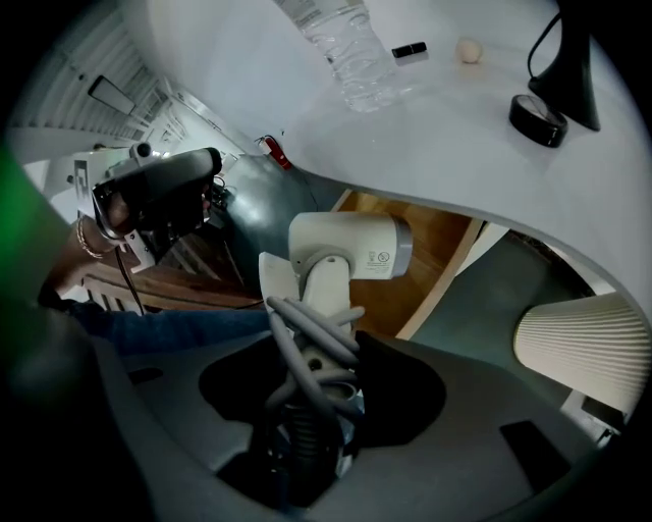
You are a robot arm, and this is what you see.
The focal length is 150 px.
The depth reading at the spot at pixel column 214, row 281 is 81 centimetres.
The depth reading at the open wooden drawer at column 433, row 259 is 26 centimetres.
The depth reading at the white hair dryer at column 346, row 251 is 13 centimetres.
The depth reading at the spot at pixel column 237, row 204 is 228 centimetres.
